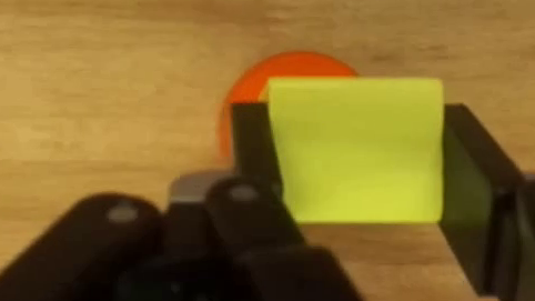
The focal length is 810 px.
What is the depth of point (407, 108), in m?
0.157
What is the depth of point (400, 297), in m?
0.198
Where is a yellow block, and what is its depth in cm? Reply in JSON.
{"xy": [357, 127], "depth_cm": 15.7}
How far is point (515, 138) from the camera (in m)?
0.199
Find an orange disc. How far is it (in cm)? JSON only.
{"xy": [299, 62], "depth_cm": 18.9}
